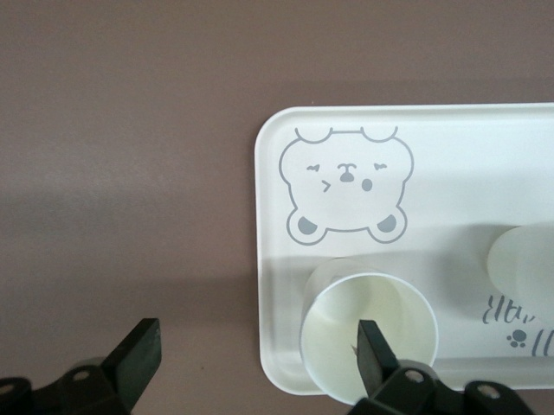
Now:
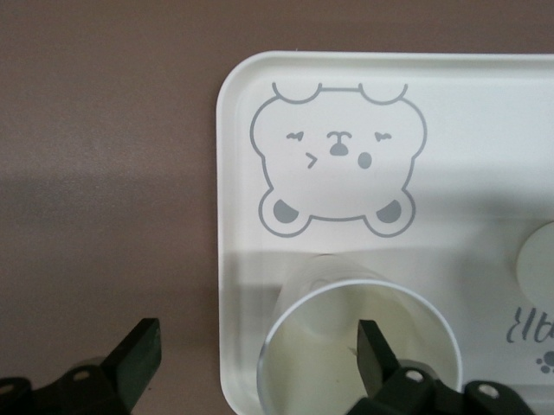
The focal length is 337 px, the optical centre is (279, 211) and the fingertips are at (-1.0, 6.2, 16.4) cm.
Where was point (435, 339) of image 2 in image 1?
[423, 321]
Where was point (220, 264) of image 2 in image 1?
[259, 267]
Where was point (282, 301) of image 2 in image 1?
[307, 296]
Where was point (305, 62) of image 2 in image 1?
[320, 114]
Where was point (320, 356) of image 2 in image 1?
[337, 337]
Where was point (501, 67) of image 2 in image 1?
[467, 113]
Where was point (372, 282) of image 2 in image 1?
[375, 276]
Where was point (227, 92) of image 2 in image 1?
[262, 137]
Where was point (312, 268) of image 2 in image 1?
[329, 268]
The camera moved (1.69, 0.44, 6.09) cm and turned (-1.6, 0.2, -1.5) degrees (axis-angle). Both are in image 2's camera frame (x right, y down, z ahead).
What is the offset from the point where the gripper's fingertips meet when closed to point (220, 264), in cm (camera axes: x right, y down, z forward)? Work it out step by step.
Same point in image 1: (259, 267)
Lens distortion: small
Corrected for the turn = (259, 267) rotated by (1.6, -0.2, 1.5) degrees = (257, 257)
Parallax in x = 257 − 220 = 37 px
Pixels from centre = 257 − 279 = -22 px
Depth = (focal length × move right − pixels from centre × move ahead) ÷ parallax = (337 × 1.69 − (-22) × 6.09) ÷ 37 = (569.53 − (-133.98)) ÷ 37 = 703.51 ÷ 37 = 19.0 cm
Right of the camera = (x − centre x) × depth ÷ focal length = (220 − 279) × 19.0 ÷ 337 = -3.3 cm
Down from the camera = (y − centre y) × depth ÷ focal length = (264 − 211) × 19.0 ÷ 337 = 3.0 cm
Offset = (right, down, depth) − fingertips = (-3.3, 3.0, 19.0) − (-1.0, 6.2, 16.4) = (-2.3, -3.2, 2.6) cm
Between the fingers? no
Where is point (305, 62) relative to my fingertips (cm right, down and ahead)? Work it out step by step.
Same point in image 1: (320, 114)
Lens distortion: small
Corrected for the turn = (320, 114) rotated by (1.6, -0.2, 1.5) degrees = (322, 105)
Parallax in y = 105 − 62 = 43 px
Pixels from centre = 105 − 211 = -106 px
Depth = (focal length × move down − pixels from centre × move ahead) ÷ parallax = (337 × 0.44 − (-106) × 6.09) ÷ 43 = (148.28 − (-645.54)) ÷ 43 = 793.82 ÷ 43 = 18.5 cm
Right of the camera = (x − centre x) × depth ÷ focal length = (305 − 279) × 18.5 ÷ 337 = 1.4 cm
Down from the camera = (y − centre y) × depth ÷ focal length = (62 − 211) × 18.5 ÷ 337 = -8.2 cm
Offset = (right, down, depth) − fingertips = (1.4, -8.2, 18.5) − (-1.0, 6.2, 16.4) = (2.4, -14.4, 2.1) cm
Between the fingers? no
